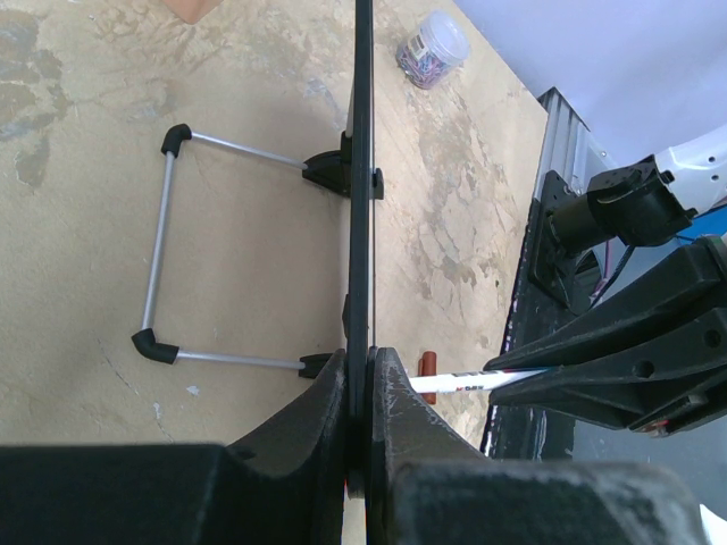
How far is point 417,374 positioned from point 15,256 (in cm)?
27.3

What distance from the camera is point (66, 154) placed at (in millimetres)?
291

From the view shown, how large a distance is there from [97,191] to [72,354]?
97 mm

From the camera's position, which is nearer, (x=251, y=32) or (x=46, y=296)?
(x=46, y=296)

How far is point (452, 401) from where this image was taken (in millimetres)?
402

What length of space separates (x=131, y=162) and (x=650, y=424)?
0.34 meters

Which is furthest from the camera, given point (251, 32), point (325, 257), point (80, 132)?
point (251, 32)

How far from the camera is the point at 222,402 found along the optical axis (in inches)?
11.57

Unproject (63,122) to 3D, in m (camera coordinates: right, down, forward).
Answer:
(-0.176, -0.088, 0.297)

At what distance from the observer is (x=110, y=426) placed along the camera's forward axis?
257mm

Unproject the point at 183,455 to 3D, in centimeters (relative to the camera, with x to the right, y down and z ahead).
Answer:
(-1.2, 1.3, 3.4)

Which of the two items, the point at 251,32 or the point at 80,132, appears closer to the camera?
the point at 80,132

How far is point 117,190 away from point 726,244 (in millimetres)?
330

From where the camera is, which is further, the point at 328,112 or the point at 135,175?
the point at 328,112

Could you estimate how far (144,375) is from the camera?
275mm

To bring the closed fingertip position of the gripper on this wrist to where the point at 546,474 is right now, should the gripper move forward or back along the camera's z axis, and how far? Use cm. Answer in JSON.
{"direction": "back", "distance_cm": 11.6}

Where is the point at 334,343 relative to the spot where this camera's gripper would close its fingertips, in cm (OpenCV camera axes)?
(-2.2, 2.5, 20.8)

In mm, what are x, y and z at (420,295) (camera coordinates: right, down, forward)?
(51, 20, 424)

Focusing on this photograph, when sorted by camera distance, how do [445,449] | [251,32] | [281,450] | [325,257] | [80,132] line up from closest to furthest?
[445,449], [281,450], [80,132], [325,257], [251,32]

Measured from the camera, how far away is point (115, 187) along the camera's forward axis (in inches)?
11.87

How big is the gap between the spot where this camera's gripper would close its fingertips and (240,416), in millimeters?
178

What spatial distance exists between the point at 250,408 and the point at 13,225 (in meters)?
0.16

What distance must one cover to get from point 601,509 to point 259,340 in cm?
30.5

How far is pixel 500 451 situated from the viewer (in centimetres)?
40.9

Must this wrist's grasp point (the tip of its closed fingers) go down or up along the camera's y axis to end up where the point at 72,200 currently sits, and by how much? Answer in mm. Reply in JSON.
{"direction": "up", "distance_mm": 67}

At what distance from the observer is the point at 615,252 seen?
0.65m

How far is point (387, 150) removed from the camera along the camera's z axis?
0.47 metres
